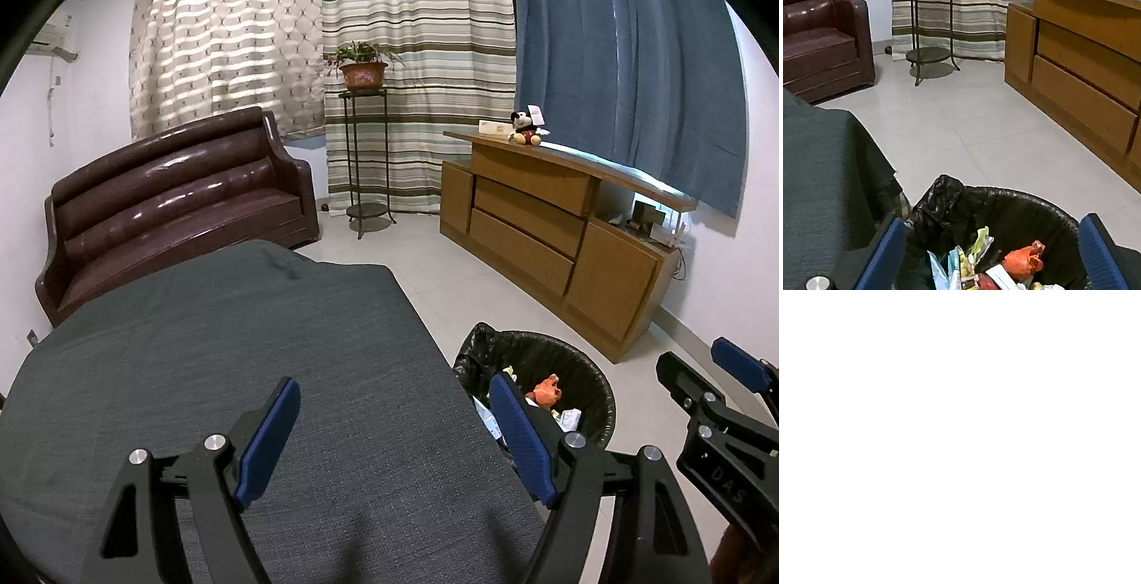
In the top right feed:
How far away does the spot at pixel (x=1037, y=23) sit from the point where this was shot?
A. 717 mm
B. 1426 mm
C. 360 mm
B
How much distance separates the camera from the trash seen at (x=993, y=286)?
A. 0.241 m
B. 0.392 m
B
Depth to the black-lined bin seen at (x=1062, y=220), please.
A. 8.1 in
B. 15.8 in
B
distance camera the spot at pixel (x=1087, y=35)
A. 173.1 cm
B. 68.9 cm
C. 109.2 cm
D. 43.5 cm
C
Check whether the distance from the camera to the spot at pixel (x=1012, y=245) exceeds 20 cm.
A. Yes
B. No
A
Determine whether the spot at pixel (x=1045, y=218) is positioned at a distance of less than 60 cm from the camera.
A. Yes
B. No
A
